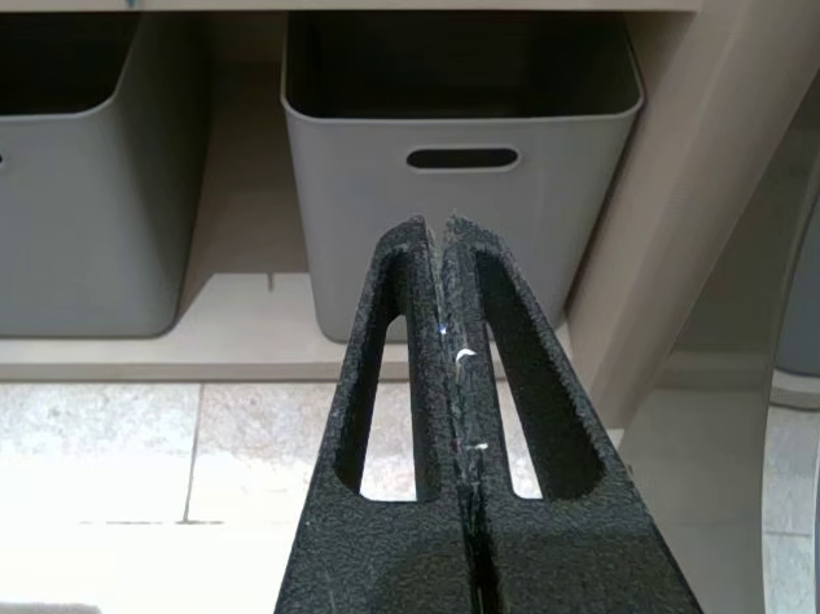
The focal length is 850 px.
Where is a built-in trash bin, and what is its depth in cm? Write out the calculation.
Pixel: (465, 135)
Endpoints: (297, 176), (610, 176)
Span in the image = 610 − 297 = 313 px
Physical span ≈ 23.3 cm
Depth = focal length × physical span / span in the image = 850 × 23.3 / 313 = 63.3 cm
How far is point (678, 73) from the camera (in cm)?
54.0
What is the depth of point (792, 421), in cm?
38.9
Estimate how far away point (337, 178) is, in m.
0.62
